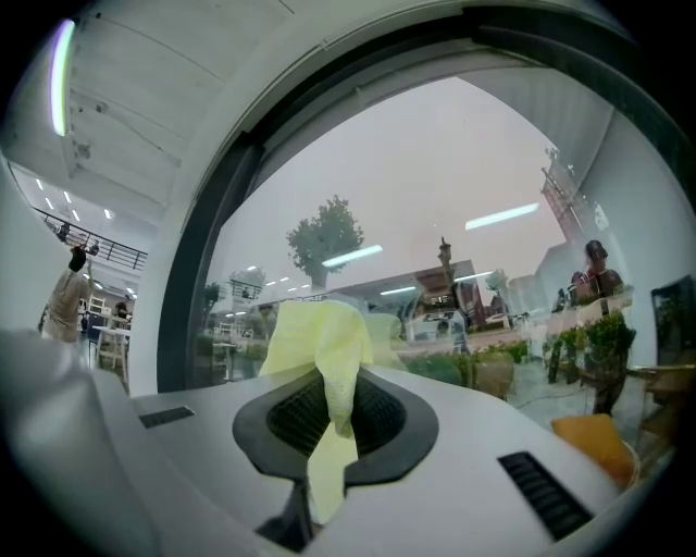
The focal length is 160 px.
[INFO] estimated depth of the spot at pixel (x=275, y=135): 0.901 metres
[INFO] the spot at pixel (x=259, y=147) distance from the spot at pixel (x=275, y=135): 0.161 metres
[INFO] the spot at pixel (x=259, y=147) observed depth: 0.953 metres
